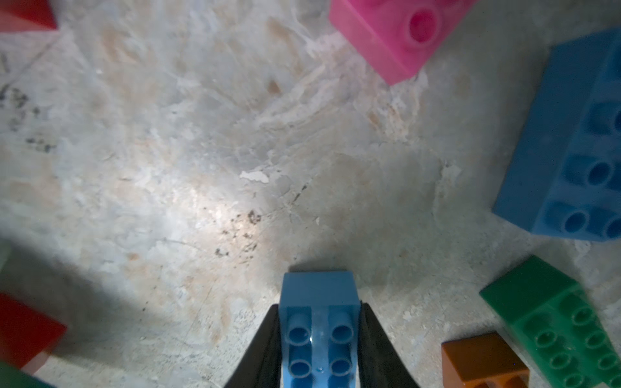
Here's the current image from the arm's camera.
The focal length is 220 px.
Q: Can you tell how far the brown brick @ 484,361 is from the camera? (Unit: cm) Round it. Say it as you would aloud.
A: eleven centimetres
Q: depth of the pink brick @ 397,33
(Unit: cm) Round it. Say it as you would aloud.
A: six centimetres
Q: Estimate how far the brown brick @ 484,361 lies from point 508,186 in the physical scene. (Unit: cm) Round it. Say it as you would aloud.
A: eight centimetres
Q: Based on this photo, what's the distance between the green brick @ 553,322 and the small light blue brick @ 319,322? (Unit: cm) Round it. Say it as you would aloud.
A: ten centimetres
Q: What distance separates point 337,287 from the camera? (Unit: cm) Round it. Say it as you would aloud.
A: nine centimetres
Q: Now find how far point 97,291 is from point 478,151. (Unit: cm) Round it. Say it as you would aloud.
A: eighteen centimetres
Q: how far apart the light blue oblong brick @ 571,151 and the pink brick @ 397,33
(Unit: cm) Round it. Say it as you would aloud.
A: seven centimetres
